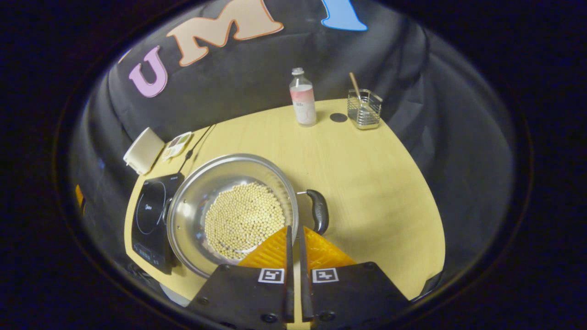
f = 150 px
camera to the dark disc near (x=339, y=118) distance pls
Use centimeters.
43.6
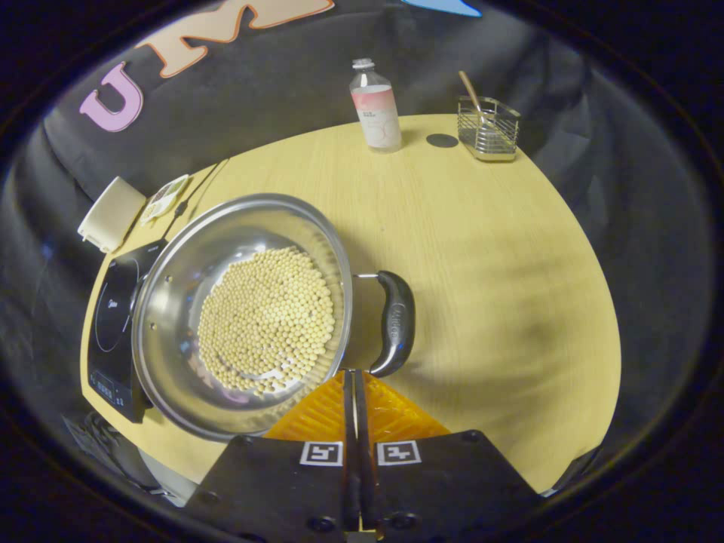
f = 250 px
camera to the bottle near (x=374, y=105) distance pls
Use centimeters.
27.6
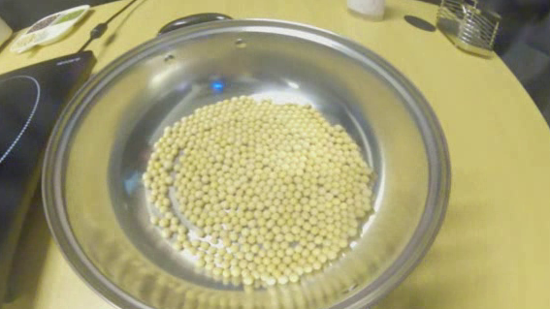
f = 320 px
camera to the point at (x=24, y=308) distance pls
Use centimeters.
16.9
